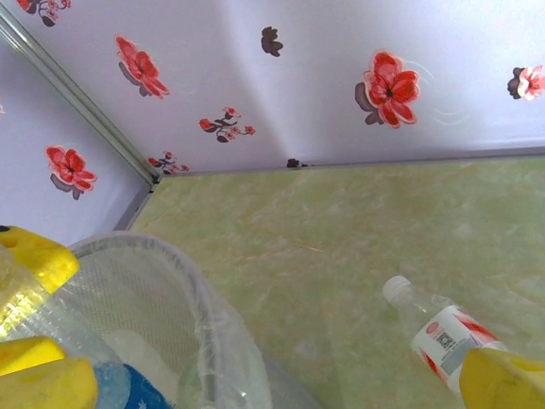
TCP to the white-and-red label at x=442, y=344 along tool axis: 18.7 centimetres.
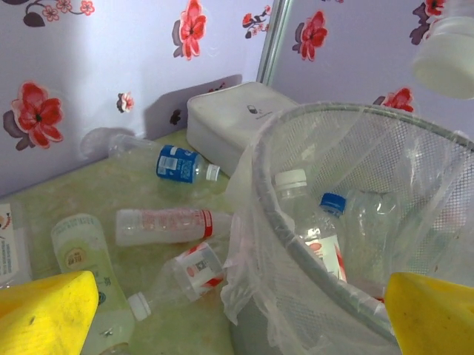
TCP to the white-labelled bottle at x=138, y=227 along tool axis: 25.9 centimetres.
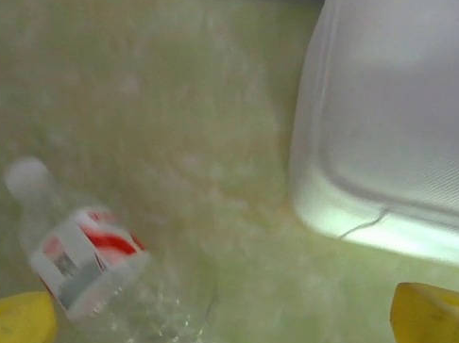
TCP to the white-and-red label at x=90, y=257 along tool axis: 12.0 centimetres.
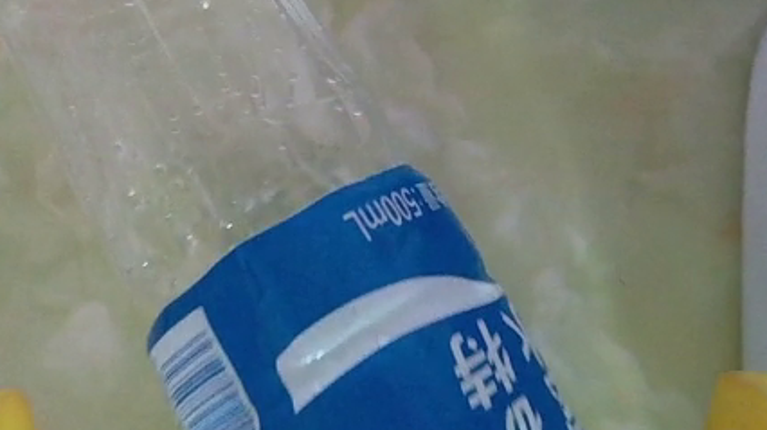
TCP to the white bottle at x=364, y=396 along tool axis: 1.3 centimetres.
